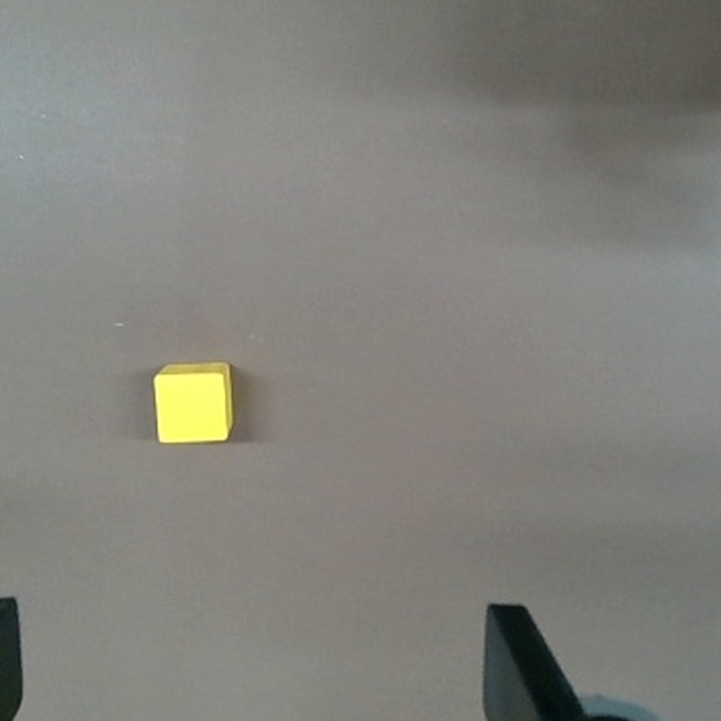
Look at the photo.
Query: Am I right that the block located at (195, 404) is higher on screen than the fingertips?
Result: Yes.
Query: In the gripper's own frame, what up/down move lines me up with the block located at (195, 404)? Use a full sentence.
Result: In the gripper's frame, the vertical correction needed to align with the block located at (195, 404) is 34mm down.
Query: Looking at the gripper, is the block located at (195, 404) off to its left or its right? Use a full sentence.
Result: To grasp the block located at (195, 404), the jaws have to slide left.
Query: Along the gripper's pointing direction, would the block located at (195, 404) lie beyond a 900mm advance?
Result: No
